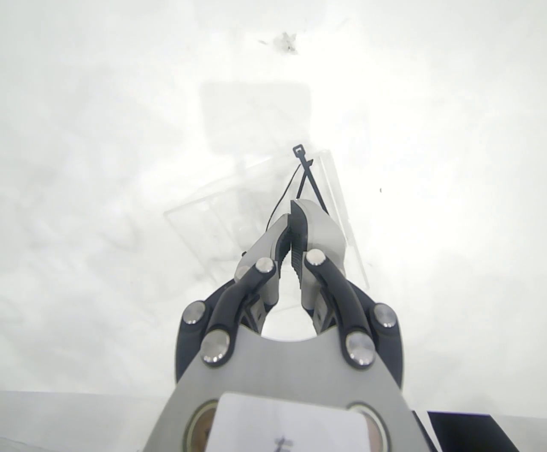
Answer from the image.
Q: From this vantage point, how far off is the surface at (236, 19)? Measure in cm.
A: Roughly 10.3 cm from the viewpoint.
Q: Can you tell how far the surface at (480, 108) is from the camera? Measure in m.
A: Its depth is about 0.117 m.
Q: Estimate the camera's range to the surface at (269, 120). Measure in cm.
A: It's about 12.2 cm away.
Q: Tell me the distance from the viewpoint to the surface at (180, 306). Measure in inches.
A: 7.7 in or so.
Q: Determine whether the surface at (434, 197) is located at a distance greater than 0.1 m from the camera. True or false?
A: true
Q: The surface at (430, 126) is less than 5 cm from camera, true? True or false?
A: false
